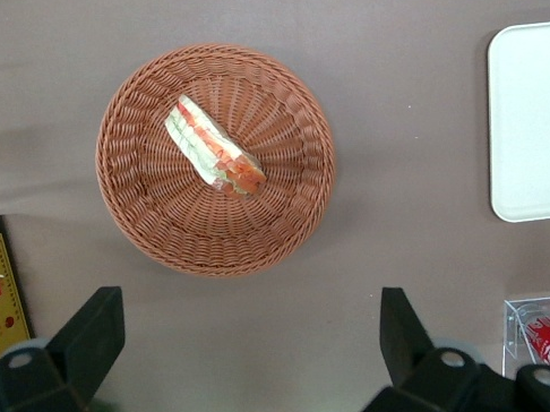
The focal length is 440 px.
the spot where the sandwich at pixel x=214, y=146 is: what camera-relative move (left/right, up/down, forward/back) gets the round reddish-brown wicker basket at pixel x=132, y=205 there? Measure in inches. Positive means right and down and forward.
(4.7, -2.9, -3.3)
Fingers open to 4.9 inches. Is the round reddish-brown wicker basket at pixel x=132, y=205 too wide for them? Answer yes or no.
Yes
